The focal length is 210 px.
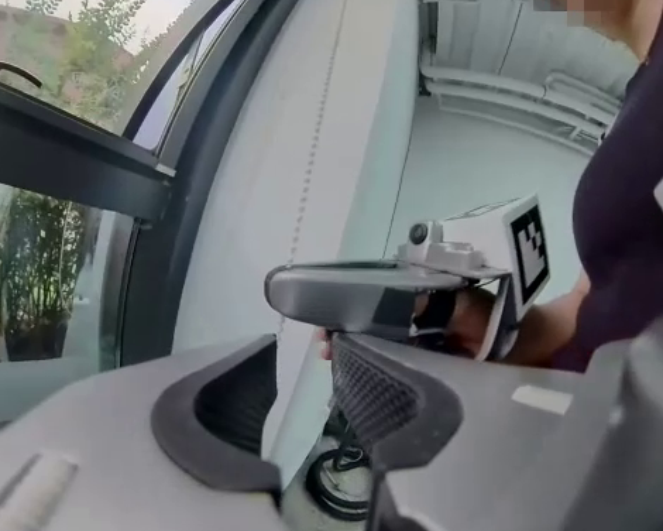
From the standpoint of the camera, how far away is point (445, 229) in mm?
150

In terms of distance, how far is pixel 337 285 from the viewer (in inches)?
4.03

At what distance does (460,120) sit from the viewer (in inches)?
58.72

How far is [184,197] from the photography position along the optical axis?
10.17 inches

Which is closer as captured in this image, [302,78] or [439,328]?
[439,328]

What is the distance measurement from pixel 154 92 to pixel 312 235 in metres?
0.479

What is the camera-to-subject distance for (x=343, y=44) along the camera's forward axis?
0.731ft

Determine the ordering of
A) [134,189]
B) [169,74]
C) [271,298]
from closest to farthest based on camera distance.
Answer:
[271,298], [134,189], [169,74]

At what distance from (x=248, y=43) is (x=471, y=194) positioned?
179.3 centimetres

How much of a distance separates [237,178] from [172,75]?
347mm

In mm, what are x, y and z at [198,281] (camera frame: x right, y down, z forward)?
(-202, 30, 291)

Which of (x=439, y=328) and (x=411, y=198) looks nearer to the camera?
(x=439, y=328)

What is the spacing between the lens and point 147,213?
0.811ft

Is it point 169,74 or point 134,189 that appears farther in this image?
point 169,74

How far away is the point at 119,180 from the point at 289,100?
0.884ft

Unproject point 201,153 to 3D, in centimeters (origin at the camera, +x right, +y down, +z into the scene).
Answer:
(-19.3, -16.2, 25.2)

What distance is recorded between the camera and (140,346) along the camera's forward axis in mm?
294

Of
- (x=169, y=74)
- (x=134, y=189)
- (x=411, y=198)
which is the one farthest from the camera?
(x=411, y=198)

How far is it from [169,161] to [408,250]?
33.5cm

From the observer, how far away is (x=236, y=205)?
0.272 metres

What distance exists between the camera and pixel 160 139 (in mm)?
221

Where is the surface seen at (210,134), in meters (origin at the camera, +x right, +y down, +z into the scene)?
(-0.180, -0.193, 0.251)

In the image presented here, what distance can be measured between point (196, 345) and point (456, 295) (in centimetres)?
34.6
